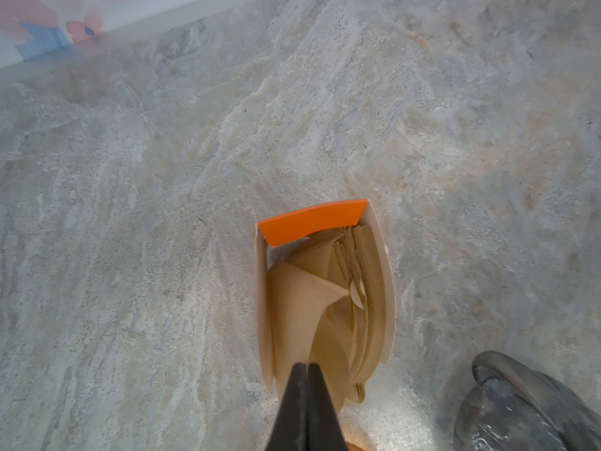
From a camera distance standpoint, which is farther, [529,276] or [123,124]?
[123,124]

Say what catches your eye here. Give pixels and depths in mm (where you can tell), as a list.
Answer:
- coffee filter (305, 308)
- orange box (315, 220): 118 mm
- table (110, 241): 236 mm

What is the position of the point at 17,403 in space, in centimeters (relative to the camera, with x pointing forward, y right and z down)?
(21.5, -23.5, 13.8)

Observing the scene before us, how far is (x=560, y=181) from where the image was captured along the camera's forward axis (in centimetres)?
23.3

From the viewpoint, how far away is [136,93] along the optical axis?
261mm

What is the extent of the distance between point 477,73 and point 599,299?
0.742ft

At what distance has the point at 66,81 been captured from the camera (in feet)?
0.871

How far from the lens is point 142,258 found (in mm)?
232

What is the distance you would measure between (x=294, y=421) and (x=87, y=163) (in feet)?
0.960

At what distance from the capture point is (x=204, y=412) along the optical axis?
0.683 feet

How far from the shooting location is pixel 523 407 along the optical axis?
163mm

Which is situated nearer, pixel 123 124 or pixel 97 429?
pixel 97 429

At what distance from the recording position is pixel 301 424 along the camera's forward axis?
0.064 meters

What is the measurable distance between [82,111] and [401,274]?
0.341 meters

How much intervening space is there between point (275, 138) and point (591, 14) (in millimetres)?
357

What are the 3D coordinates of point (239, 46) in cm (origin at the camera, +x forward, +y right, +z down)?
(26.7, -6.3, -17.3)

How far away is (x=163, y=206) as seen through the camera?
0.240 m

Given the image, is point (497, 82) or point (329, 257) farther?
point (497, 82)
